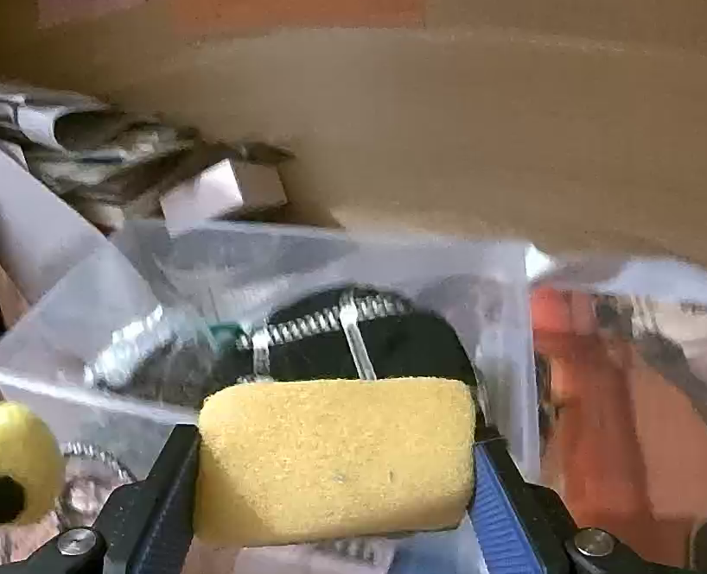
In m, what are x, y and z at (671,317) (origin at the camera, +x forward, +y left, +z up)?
(0.362, -0.246, -0.021)

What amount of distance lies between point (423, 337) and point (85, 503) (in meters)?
0.19

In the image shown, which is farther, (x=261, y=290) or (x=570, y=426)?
(x=261, y=290)

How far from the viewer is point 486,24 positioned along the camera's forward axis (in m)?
0.32

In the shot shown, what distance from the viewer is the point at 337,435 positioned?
106mm

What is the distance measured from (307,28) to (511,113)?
16.0cm

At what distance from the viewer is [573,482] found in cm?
24.5

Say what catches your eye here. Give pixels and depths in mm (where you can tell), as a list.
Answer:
- yellow sponge (338, 458): 102 mm
- clear plastic bin (70, 342)

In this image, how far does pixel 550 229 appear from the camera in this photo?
37.5 cm

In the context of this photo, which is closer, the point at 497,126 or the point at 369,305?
the point at 369,305

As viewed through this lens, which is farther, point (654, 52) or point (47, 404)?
point (654, 52)

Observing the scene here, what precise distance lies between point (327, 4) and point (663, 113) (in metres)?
0.25

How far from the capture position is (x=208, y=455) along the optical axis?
0.11 m

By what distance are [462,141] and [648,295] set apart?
0.18 m

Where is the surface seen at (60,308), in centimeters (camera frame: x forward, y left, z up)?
(27.5, 16.8, -1.1)

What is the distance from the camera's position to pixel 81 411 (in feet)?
0.69

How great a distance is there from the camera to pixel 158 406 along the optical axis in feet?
0.65

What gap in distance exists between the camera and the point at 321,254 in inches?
13.01
